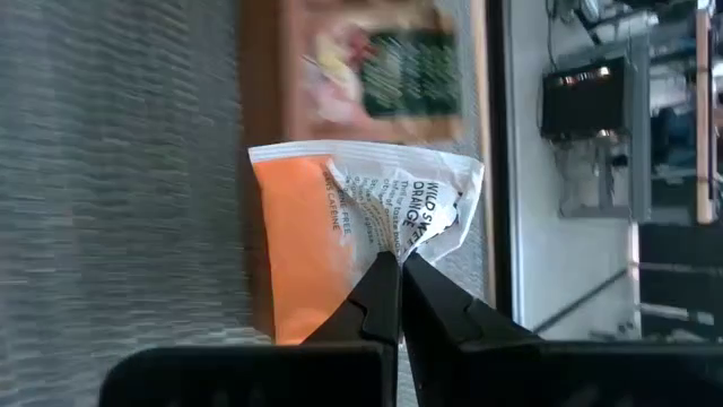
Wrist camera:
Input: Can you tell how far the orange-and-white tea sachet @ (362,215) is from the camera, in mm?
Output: 106 millimeters
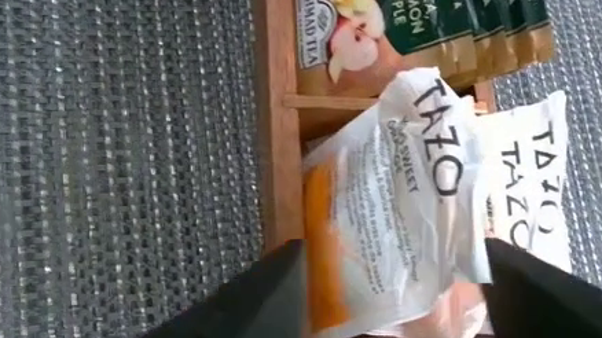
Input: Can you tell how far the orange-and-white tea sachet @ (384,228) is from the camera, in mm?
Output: 117 millimeters
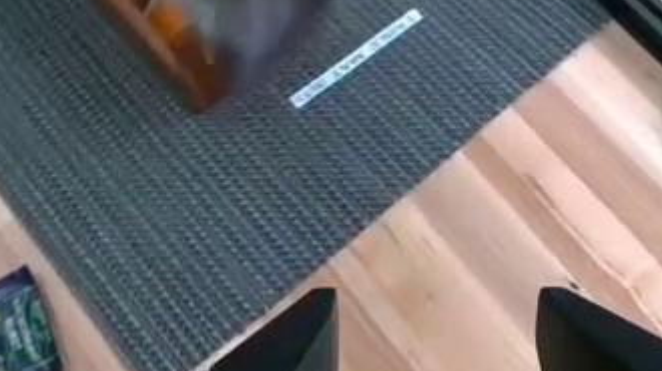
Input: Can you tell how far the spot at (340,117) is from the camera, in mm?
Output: 393 millimeters
